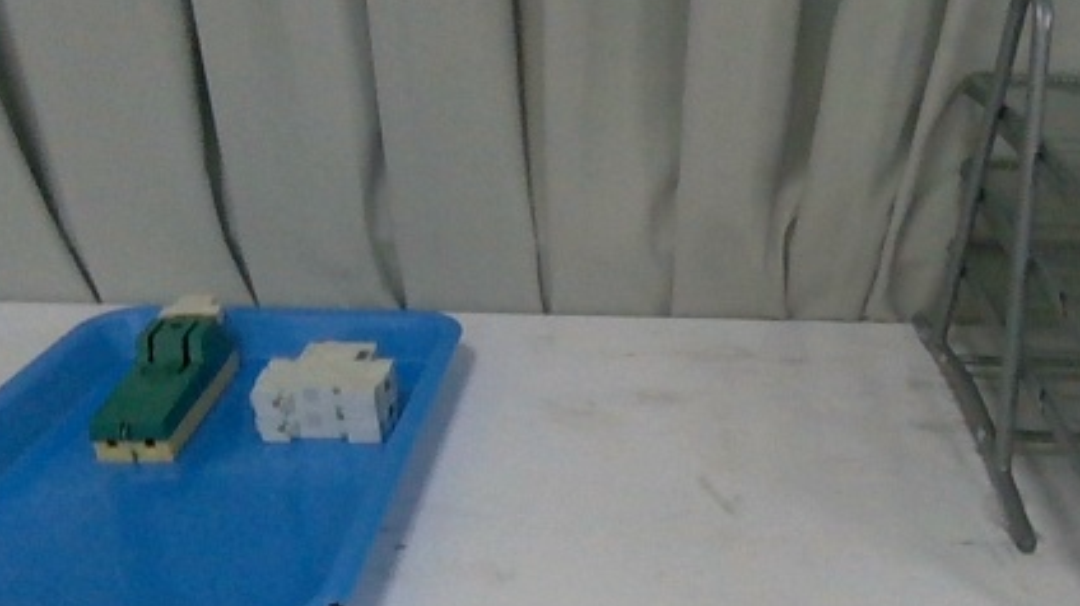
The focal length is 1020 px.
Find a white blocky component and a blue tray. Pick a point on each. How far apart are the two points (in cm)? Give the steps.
White blocky component: at (334, 390), depth ≈ 58.6 cm
Blue tray: at (6, 538), depth ≈ 53.0 cm
Offset in the image plane ≈ 17.5 cm
Depth offset = 58.6 - 53.0 = 5.6 cm
Total distance = √(offset in the image plane² + depth offset²) = √(17.5² + 5.6²) = 18.4 cm
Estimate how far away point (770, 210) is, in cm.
70.8
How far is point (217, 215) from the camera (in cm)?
71.9
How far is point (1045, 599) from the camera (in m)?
0.50
